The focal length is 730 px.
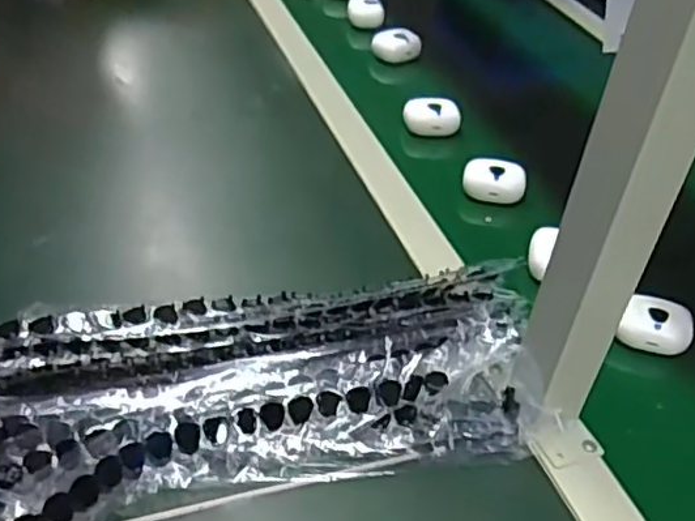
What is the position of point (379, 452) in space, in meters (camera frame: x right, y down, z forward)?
(0.021, 0.125, 0.460)

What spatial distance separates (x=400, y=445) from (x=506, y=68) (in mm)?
1017

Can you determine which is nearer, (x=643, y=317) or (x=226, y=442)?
(x=226, y=442)

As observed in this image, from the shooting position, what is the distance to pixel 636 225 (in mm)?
395

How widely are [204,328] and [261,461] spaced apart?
11.0 centimetres

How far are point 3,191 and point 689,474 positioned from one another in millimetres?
634

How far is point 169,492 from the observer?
43.1 centimetres

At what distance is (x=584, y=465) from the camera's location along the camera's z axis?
468 millimetres

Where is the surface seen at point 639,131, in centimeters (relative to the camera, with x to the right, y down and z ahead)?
(13.9, -5.9, 36.2)

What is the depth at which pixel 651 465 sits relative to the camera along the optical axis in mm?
512

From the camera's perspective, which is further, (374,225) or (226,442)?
(374,225)

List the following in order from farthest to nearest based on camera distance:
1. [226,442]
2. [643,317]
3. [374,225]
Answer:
[374,225]
[643,317]
[226,442]

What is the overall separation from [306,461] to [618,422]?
0.240m

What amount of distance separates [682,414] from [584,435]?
0.089 meters

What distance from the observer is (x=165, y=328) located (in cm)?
50.2

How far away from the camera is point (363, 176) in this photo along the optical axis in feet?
2.432

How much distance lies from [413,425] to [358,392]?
43 mm

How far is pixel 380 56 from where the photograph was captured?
968 millimetres

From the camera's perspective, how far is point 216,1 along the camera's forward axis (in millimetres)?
1552

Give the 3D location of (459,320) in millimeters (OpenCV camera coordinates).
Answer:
(80, 45, 522)

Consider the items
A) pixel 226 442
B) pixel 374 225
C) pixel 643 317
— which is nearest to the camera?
pixel 226 442

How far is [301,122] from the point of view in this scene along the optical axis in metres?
0.839
